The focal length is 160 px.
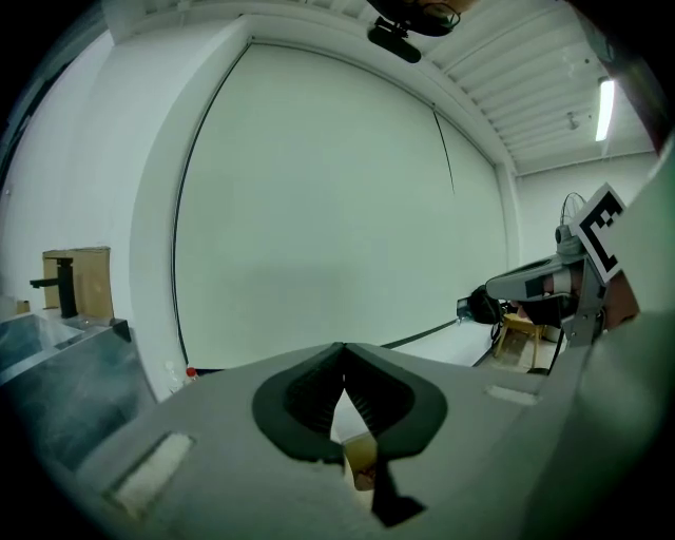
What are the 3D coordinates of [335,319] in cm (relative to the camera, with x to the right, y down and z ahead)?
(-1.5, 23.5, 70.2)

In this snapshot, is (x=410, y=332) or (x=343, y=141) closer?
(x=343, y=141)

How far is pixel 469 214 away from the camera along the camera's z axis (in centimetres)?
119.1

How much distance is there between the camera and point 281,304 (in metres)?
0.61

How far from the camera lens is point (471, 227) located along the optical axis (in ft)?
3.95

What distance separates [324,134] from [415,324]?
3.885 feet

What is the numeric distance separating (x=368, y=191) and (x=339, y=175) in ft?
0.56

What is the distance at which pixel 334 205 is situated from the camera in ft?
2.25

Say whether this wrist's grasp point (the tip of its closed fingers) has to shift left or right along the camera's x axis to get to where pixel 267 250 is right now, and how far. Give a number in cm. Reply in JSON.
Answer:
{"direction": "left", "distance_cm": 28.8}

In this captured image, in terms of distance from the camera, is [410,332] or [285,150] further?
[410,332]

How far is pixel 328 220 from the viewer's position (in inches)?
26.68

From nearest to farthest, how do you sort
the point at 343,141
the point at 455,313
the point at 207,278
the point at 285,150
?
the point at 207,278
the point at 285,150
the point at 343,141
the point at 455,313

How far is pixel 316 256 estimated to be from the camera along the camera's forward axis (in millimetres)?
663

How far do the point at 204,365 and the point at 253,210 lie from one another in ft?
2.23

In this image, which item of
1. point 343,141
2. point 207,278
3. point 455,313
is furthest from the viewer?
point 455,313

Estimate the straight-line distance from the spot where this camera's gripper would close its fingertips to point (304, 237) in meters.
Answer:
0.58

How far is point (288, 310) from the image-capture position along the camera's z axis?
2.041 ft

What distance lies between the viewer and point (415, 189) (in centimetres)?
88.6

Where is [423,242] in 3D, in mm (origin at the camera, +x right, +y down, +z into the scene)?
(522, -158, 915)

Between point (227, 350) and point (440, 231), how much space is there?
1379 millimetres

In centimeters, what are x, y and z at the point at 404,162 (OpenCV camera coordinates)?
(41.0, -65.9, 85.6)

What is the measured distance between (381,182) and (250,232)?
27.15 inches

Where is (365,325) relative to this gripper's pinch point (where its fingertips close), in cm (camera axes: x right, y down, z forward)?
(12.3, 23.8, 65.5)

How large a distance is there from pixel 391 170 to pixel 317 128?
0.46 meters

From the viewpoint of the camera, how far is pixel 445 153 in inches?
41.86

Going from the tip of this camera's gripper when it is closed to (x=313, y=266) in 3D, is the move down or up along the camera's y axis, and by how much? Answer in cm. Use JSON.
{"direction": "up", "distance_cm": 5.8}
